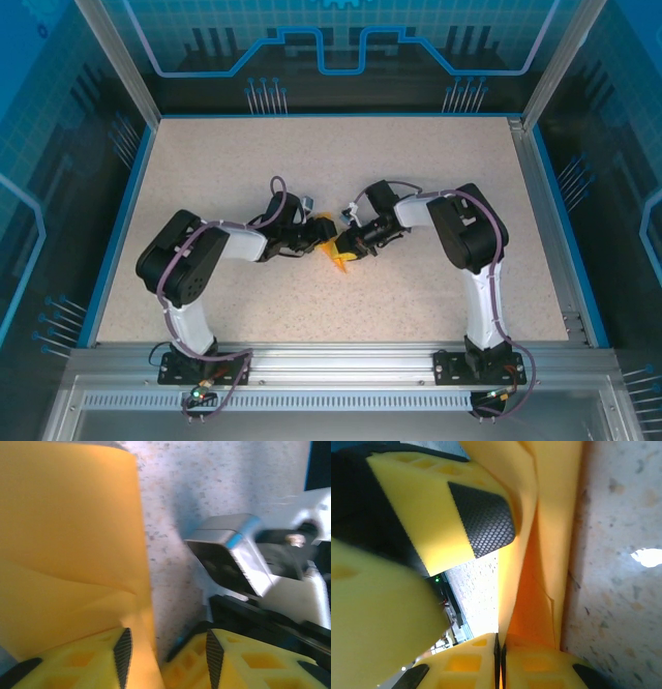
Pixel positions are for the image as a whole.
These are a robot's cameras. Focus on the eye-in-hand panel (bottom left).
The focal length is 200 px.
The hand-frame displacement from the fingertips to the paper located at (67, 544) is 37 millimeters to the left, 46 millimeters up and 1 millimeter forward.
